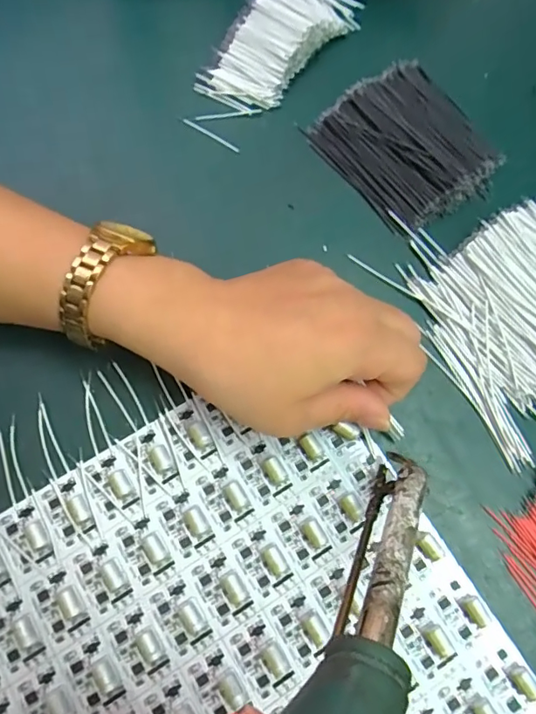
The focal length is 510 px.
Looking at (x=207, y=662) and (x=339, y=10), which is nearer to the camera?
(x=207, y=662)

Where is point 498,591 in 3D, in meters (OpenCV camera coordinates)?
(0.110, 0.111, 0.243)

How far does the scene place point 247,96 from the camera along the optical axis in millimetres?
312

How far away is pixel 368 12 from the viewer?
33.8 centimetres

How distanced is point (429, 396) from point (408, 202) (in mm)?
112

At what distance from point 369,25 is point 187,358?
0.27 metres

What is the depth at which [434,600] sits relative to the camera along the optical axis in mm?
240

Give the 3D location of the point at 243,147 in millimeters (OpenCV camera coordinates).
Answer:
(-14, -126, 306)

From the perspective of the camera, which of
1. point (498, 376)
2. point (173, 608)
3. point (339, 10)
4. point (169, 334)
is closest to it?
point (169, 334)

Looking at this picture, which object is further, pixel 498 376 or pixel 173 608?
pixel 498 376

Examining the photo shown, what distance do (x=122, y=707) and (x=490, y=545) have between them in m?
0.18

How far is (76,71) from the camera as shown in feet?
1.22

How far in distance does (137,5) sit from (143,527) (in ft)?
1.11

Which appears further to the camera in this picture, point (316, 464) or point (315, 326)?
point (316, 464)

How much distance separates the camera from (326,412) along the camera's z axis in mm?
226

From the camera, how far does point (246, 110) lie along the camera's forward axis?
31.2 cm

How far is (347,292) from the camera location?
0.23 m

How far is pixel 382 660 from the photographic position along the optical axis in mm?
150

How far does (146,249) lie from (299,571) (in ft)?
0.55

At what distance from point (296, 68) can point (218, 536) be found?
10.84 inches

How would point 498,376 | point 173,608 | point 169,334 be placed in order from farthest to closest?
point 498,376 > point 173,608 > point 169,334

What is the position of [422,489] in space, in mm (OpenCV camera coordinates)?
(64, 55, 212)

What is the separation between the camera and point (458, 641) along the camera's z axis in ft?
0.77
